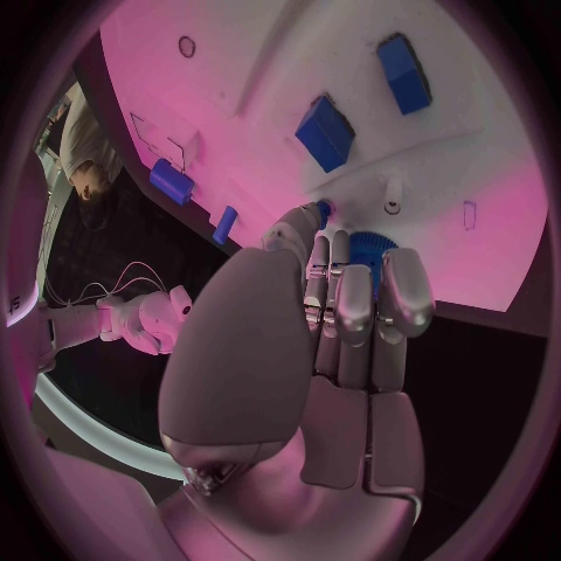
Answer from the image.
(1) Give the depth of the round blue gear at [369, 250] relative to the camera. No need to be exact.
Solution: Roughly 5 inches.
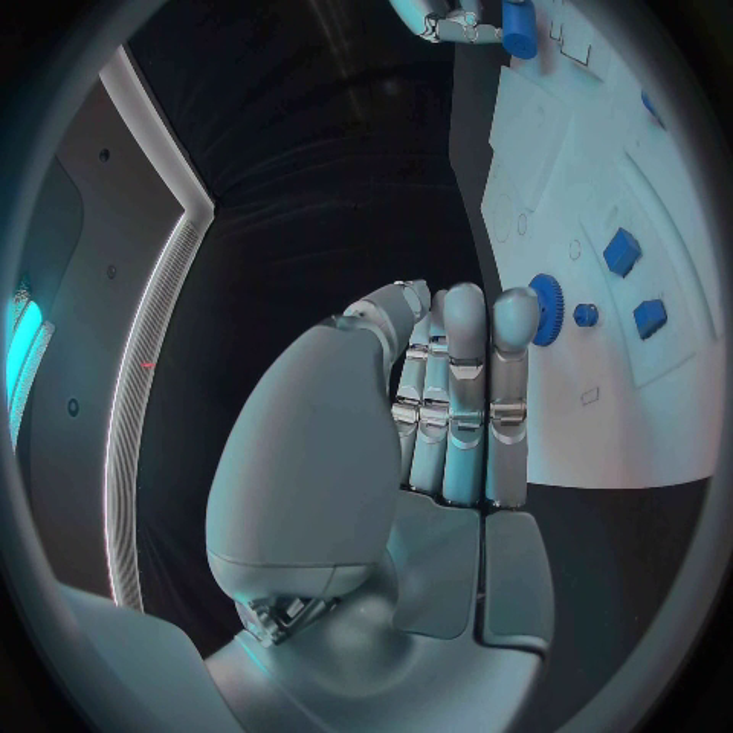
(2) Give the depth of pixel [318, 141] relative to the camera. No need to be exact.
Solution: Roughly 35 inches.
